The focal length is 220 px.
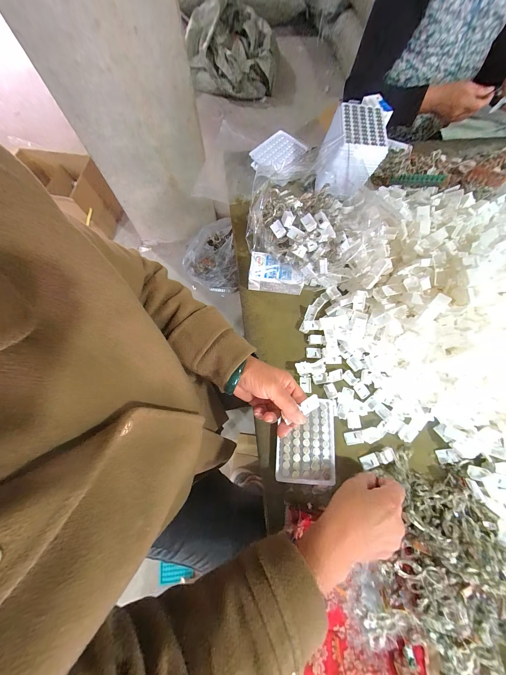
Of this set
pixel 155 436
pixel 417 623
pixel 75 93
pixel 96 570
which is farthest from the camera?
pixel 75 93

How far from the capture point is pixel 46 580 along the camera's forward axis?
5.07 inches

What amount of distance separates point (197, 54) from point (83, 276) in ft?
6.255

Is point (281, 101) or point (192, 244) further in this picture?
point (281, 101)

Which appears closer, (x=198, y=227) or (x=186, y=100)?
(x=186, y=100)

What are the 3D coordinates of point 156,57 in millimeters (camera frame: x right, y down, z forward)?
(-262, -761, 602)

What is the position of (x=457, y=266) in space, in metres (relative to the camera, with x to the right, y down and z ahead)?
(0.318, -0.110, 0.344)

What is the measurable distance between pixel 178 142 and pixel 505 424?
3.963 ft

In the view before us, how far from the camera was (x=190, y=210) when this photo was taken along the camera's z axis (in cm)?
110.2

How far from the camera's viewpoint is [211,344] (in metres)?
0.297

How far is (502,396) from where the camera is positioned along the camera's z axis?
0.327 metres

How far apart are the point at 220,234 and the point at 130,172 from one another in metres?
0.435

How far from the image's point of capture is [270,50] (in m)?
1.234

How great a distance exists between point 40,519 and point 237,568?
22.0 centimetres

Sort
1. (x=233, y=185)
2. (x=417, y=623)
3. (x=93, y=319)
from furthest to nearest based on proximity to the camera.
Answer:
1. (x=233, y=185)
2. (x=417, y=623)
3. (x=93, y=319)

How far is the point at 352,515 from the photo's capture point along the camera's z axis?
0.863 ft

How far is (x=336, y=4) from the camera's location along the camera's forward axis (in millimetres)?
1372

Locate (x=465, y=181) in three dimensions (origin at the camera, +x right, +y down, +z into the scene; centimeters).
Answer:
(44.8, -33.0, 46.6)

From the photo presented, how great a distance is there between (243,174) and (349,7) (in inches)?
77.92

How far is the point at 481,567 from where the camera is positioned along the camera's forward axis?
283 mm

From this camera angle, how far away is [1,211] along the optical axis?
0.459ft

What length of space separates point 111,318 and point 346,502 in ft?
1.110

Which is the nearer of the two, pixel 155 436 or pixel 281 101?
pixel 155 436
